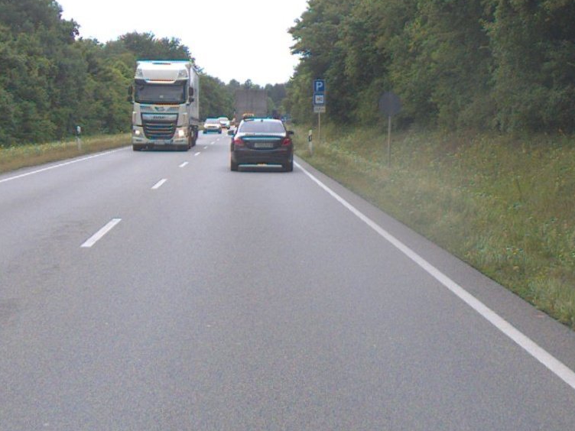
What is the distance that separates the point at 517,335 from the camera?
8924mm

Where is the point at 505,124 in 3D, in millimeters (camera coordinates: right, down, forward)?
(6424, -2559, 36390)

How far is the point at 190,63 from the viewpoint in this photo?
59.9 metres

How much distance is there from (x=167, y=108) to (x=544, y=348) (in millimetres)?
49614

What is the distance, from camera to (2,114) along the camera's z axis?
261ft

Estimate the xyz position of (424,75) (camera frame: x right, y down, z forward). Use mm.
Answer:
(5374, -5220, 48144)

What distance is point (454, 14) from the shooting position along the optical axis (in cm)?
3831

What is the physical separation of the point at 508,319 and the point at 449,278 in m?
2.42

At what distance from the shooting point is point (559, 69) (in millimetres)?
27627

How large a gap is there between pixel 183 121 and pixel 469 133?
20.7 m

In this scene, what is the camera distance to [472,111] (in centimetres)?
3684

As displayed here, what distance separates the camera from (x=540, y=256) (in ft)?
43.0

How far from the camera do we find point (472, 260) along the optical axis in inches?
527

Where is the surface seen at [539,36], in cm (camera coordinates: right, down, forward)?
(597, -405, 2911)

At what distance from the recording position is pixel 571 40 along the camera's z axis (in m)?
29.8
